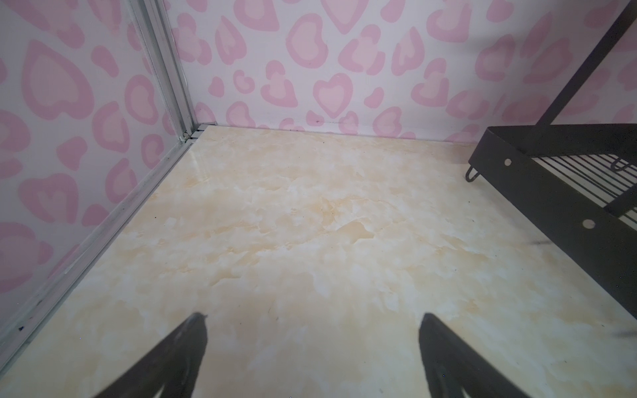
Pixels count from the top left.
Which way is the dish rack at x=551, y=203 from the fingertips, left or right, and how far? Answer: right: 25.1 centimeters
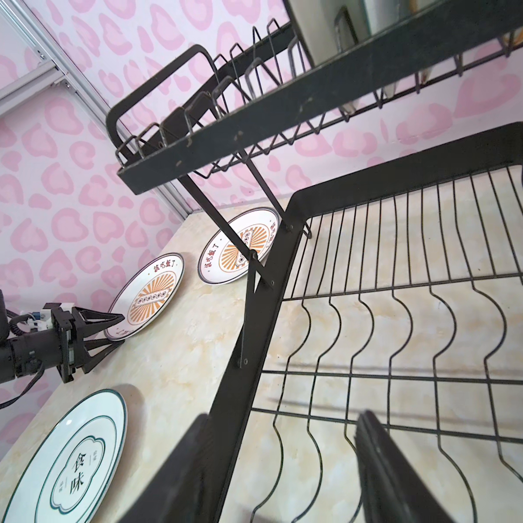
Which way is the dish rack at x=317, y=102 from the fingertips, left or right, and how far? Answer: right: 1.8 centimeters
